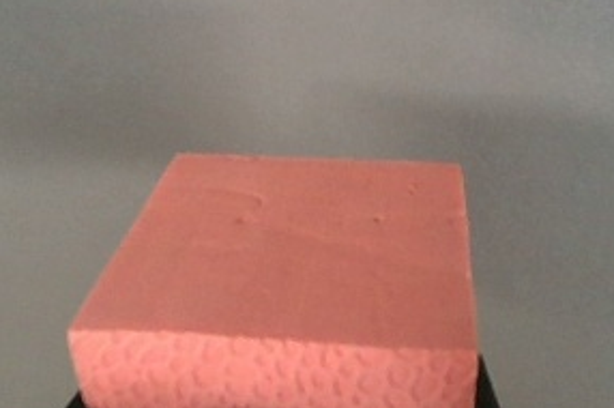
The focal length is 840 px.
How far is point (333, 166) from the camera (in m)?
0.173
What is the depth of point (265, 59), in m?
0.295
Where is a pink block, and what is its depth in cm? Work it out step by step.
Location: (275, 338)
Edges: (78, 381), (475, 381)
Span in pixels = 475 - 78 = 397 px
Physical span ≈ 6.1 cm
Depth = focal length · physical span / span in pixels = 840 · 6.1 / 397 = 12.9 cm
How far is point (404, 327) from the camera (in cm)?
12.4
